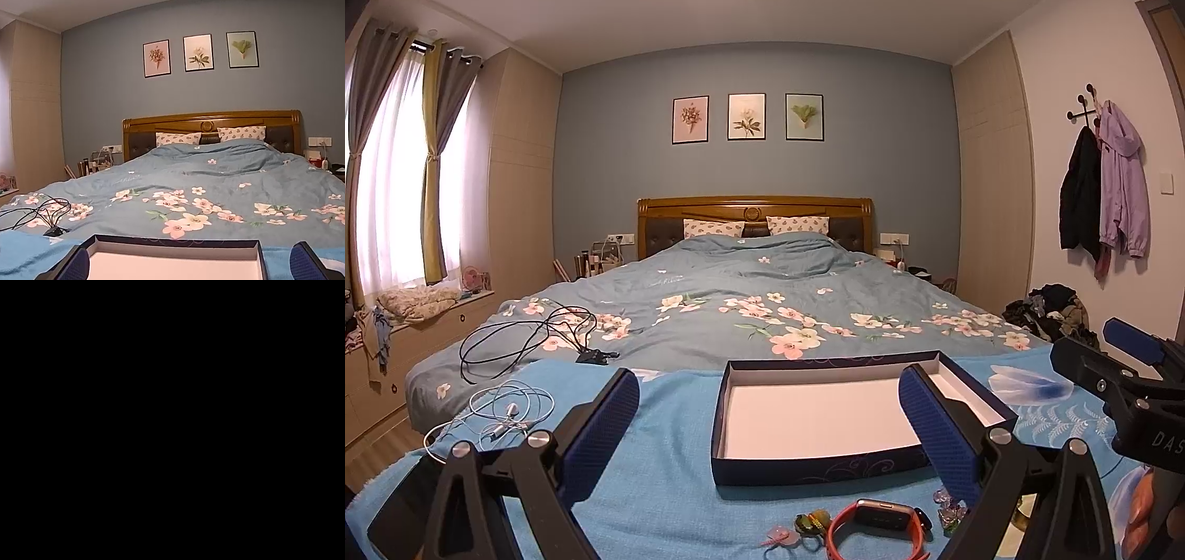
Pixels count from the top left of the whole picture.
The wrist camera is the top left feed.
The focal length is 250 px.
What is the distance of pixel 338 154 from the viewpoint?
6.842ft

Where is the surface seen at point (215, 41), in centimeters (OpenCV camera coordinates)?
(42.6, -102.7, 239.3)

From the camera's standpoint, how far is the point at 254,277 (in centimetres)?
29.5

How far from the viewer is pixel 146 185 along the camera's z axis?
107.8 cm

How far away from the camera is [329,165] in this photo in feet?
6.865

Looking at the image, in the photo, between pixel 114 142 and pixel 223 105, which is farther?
pixel 114 142

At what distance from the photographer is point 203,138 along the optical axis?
91.03 inches

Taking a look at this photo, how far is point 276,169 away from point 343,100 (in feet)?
4.301

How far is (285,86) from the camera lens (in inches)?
87.27

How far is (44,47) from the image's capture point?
263.4cm

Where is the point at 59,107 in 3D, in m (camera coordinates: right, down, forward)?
(-1.450, -0.457, 2.924)

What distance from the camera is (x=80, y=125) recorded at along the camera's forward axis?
2.903 m

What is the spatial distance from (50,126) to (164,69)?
152.1cm

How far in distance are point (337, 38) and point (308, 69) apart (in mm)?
524

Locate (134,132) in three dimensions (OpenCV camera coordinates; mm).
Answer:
(-405, -85, 2603)

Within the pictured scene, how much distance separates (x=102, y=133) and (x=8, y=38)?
1.666 metres

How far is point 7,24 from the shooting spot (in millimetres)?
2179

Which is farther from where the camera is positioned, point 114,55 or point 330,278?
point 114,55

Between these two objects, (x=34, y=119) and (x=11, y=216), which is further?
(x=34, y=119)

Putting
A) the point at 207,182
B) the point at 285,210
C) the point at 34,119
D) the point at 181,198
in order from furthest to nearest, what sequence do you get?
the point at 34,119
the point at 207,182
the point at 181,198
the point at 285,210

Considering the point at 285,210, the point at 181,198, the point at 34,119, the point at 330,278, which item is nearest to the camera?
the point at 330,278

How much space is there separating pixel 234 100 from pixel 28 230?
2.105 m

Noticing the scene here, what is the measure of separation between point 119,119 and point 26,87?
117.0 centimetres
